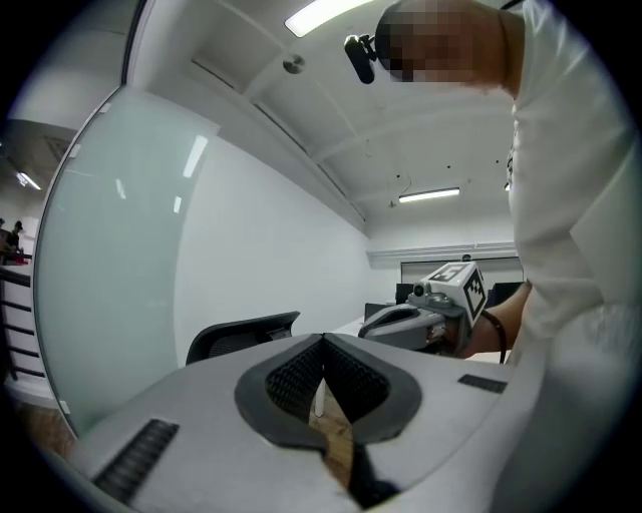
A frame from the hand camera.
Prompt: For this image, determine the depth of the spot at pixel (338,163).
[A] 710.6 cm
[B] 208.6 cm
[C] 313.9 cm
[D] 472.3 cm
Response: C

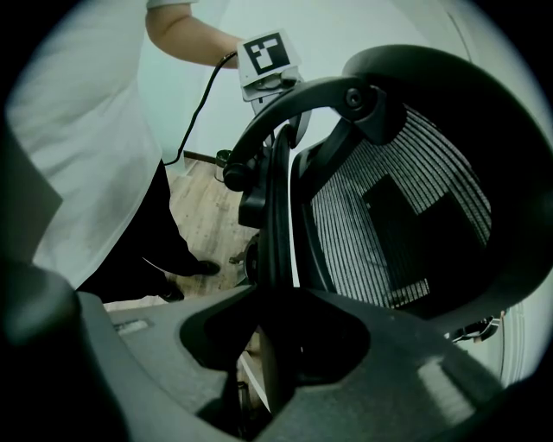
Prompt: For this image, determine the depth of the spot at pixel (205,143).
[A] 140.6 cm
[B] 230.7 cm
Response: A

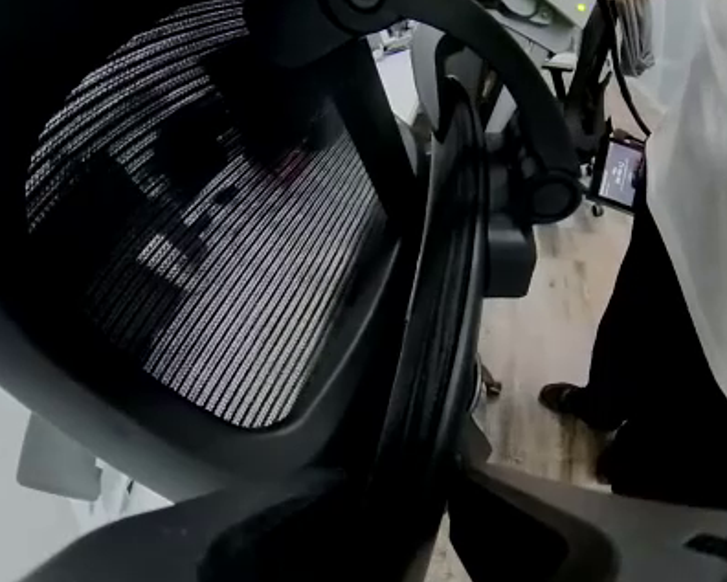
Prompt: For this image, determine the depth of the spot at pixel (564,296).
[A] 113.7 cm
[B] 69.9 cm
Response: A

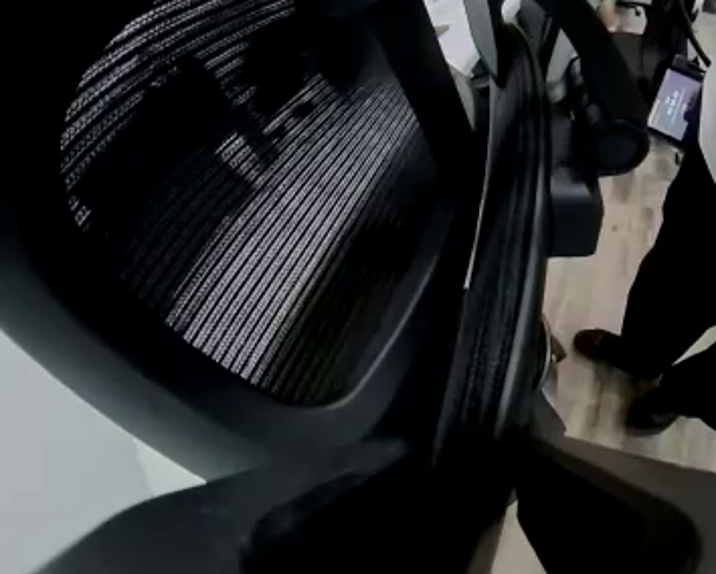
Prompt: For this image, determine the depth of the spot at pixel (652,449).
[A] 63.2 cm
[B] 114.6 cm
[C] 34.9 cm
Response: A

